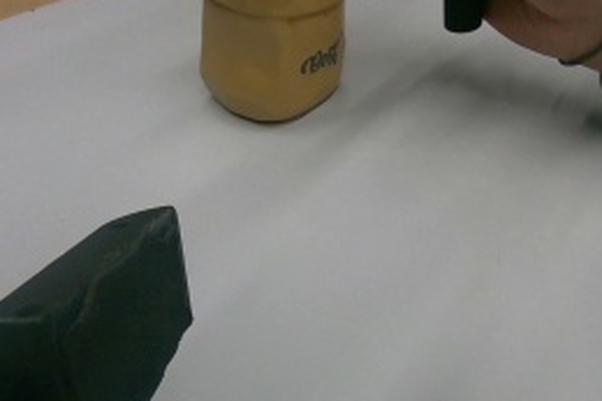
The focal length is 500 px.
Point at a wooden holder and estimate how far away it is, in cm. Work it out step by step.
Pixel: (274, 45)
Endpoints: (202, 47), (343, 47)
Apparent size = 343 - 202 = 141 px
True size ~ 7.6 cm
Depth = focal length * true size / apparent size = 500 * 7.6 / 141 = 27.0 cm
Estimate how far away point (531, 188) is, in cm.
27.3
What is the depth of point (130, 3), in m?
0.369
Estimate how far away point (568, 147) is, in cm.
30.2
